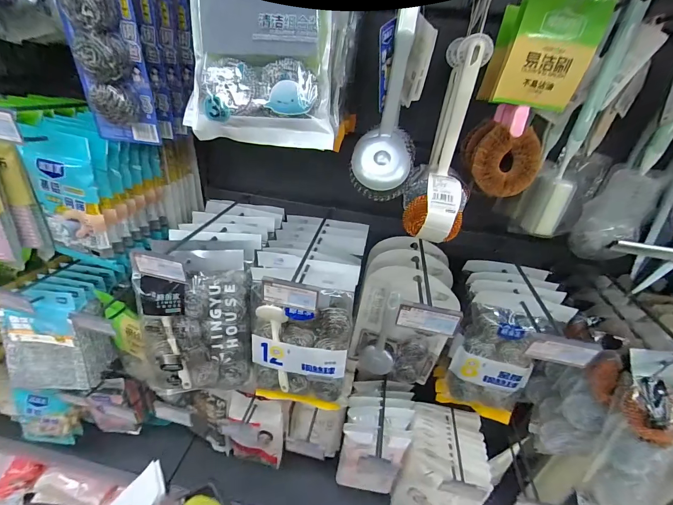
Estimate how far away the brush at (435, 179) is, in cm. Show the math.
Edges: (473, 33), (425, 240)
True span across the line of sight ≈ 26.8 cm
Span in pixels = sqrt((473 - 425)^2 + (240 - 33)^2) = 212 px
Focal length ≈ 330 px
Distance = focal length * true span / span in pixels = 330 * 26.8 / 212 = 41.7 cm
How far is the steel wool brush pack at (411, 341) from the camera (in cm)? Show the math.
Edges: (437, 278), (386, 377)
True span across the line of sight ≈ 22.0 cm
Span in pixels = sqrt((437 - 386)^2 + (377 - 278)^2) = 111 px
Distance = focal length * true span / span in pixels = 330 * 22.0 / 111 = 65.4 cm
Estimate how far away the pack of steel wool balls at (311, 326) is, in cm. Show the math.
Edges: (306, 264), (306, 399)
True span across the line of sight ≈ 24.7 cm
Span in pixels = 399 - 264 = 135 px
Distance = focal length * true span / span in pixels = 330 * 24.7 / 135 = 60.4 cm
